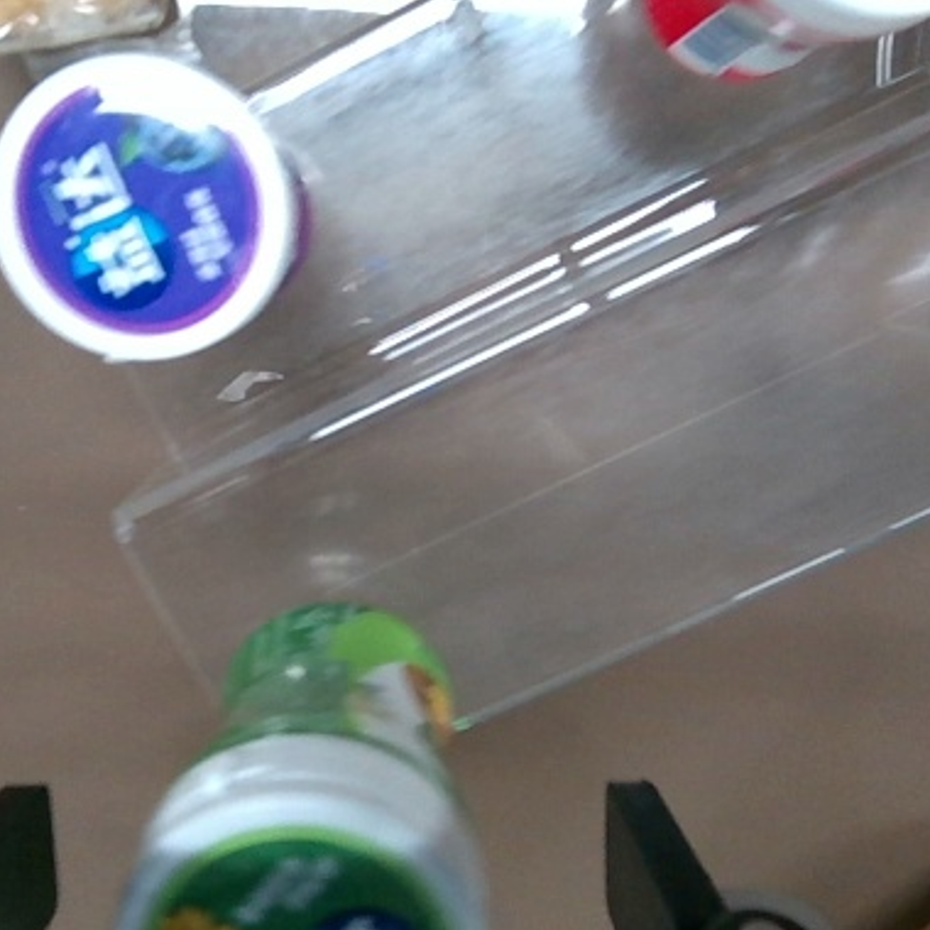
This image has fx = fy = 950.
Q: More than 0.97 inches wide: is that true of the round white lid near (138, 192)?
A: Yes.
Q: Need depth of the round white lid near (138, 192) from the camera. Report lengths in inches. Leave out the unit.
A: 6.6
